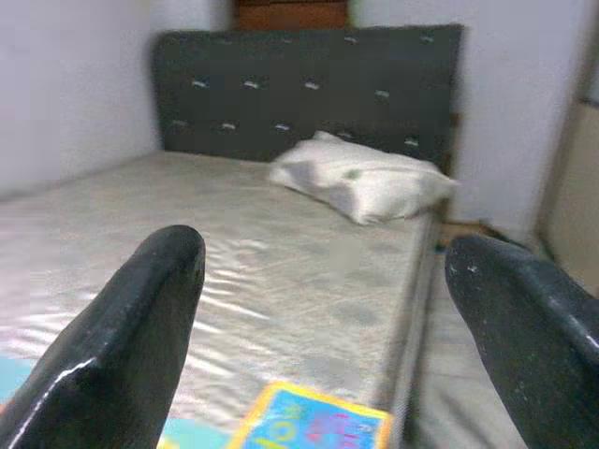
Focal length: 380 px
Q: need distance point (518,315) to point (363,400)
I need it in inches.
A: 20.9
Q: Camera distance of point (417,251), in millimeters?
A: 971
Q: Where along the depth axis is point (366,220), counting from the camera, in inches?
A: 42.9
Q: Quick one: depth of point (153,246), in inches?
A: 3.3
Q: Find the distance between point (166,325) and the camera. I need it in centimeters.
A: 7.4
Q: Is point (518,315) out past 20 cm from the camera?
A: No.
